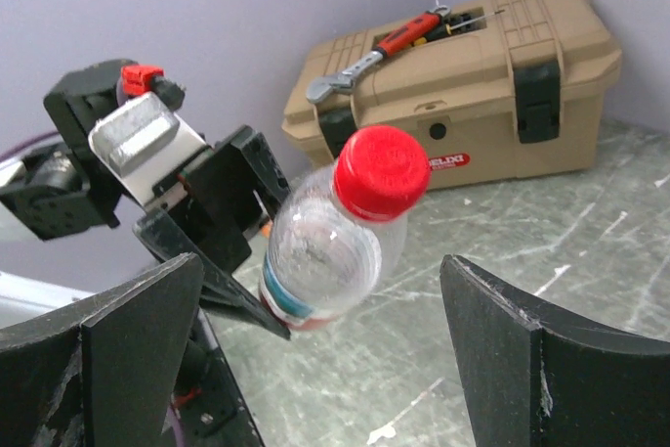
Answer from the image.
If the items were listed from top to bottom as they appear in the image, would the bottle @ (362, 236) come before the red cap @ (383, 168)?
no
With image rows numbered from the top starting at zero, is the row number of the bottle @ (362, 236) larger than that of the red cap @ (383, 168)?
yes
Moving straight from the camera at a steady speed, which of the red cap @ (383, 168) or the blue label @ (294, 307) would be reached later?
the blue label
